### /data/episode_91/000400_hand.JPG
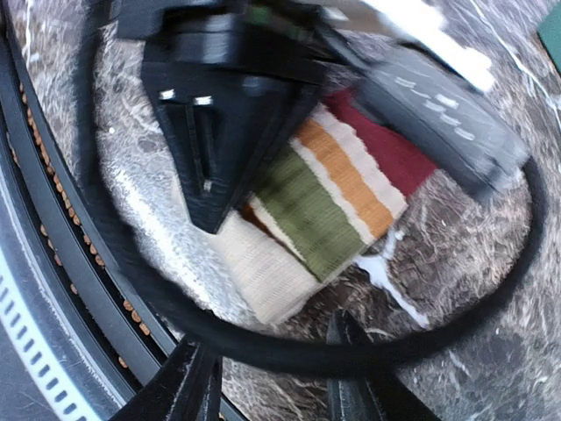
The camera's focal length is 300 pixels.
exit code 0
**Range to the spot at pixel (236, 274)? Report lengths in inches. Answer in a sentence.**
That's 5.3 inches.

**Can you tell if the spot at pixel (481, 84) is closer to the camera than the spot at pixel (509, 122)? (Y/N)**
Y

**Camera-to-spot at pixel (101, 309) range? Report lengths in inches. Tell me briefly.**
6.3 inches from the camera.

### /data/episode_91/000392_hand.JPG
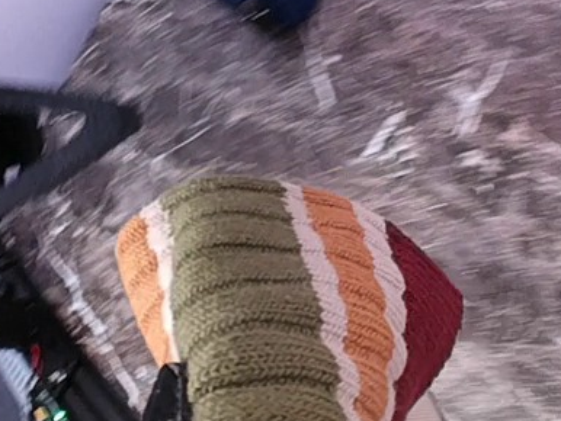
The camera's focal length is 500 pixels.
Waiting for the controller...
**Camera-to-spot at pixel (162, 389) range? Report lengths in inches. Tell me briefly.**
Roughly 2.5 inches.

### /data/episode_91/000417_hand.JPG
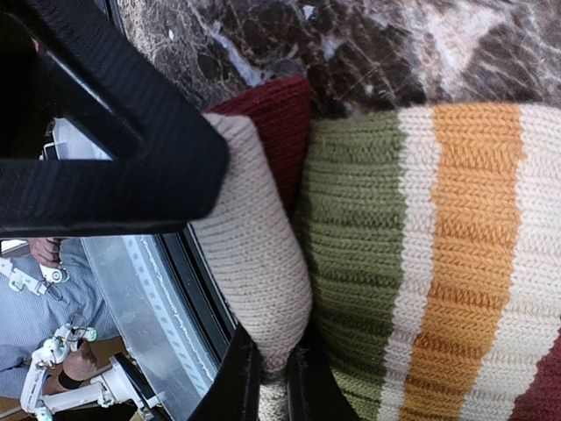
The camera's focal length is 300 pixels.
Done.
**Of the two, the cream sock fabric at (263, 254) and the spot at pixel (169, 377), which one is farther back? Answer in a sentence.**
The spot at pixel (169, 377) is deeper.

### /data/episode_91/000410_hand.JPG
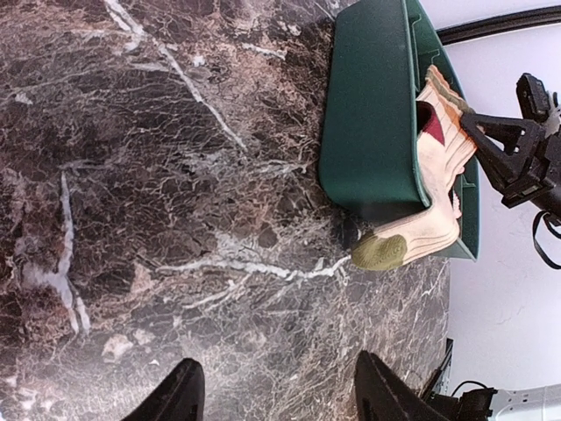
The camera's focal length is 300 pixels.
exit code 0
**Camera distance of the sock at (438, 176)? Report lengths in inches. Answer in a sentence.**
The depth is 8.3 inches.

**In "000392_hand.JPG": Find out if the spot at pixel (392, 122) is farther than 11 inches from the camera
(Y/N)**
Y

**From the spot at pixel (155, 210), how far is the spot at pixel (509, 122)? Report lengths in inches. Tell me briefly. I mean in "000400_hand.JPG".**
Around 9.8 inches.

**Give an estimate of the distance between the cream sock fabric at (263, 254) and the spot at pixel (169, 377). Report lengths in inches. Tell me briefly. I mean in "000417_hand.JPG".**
Roughly 12.7 inches.

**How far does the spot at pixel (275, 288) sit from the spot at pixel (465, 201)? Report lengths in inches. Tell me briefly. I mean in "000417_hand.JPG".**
Around 1.7 inches, point to point.

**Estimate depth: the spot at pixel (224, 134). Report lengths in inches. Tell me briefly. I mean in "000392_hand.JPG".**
Maybe 17.3 inches.

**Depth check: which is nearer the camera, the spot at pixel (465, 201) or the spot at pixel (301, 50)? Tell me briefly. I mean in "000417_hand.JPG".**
The spot at pixel (465, 201), it seems.

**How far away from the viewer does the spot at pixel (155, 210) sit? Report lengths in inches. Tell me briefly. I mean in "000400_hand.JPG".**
6.5 inches or so.

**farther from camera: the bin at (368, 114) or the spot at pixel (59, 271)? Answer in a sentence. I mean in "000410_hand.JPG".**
The bin at (368, 114) sits farther back.

